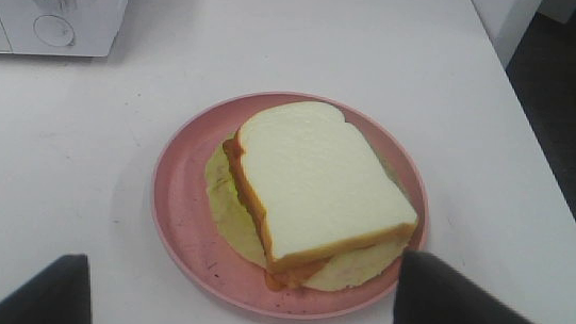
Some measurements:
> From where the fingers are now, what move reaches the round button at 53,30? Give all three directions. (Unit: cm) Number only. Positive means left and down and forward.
16.6, -0.2, 40.2
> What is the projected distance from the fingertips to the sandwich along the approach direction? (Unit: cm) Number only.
23.1
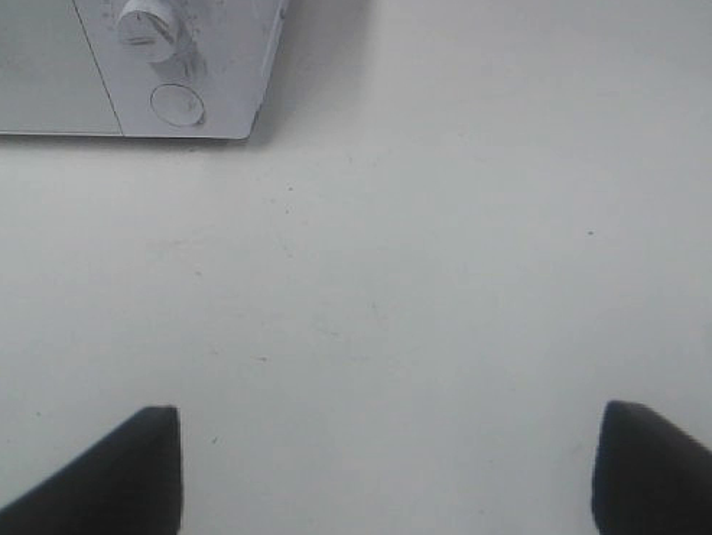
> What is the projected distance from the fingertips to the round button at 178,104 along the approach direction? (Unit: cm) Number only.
41.0
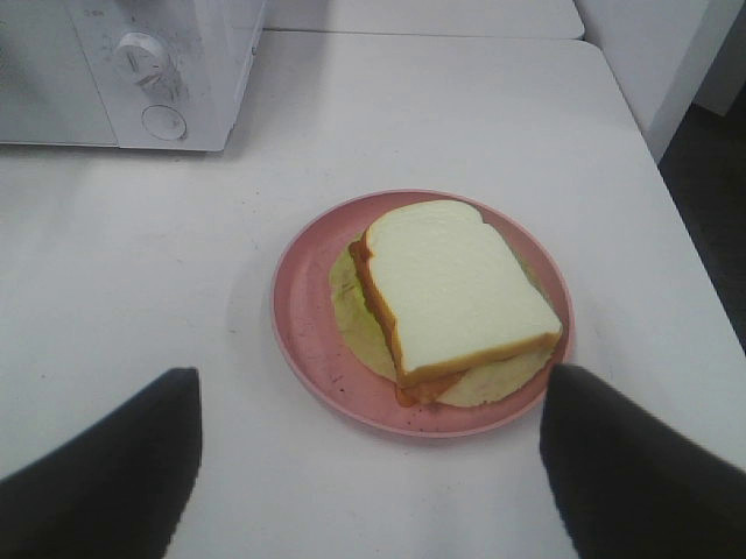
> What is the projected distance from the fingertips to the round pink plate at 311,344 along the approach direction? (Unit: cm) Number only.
25.4
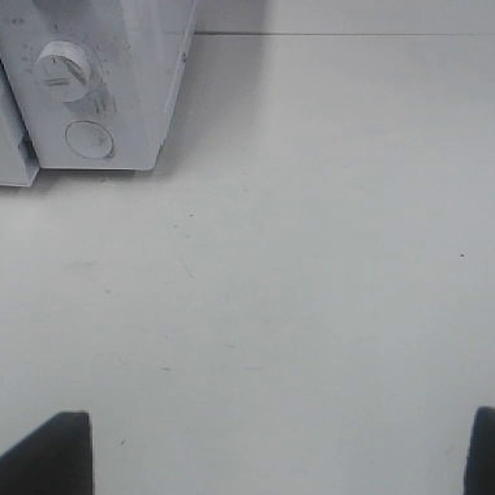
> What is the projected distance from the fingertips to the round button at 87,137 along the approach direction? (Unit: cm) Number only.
41.0
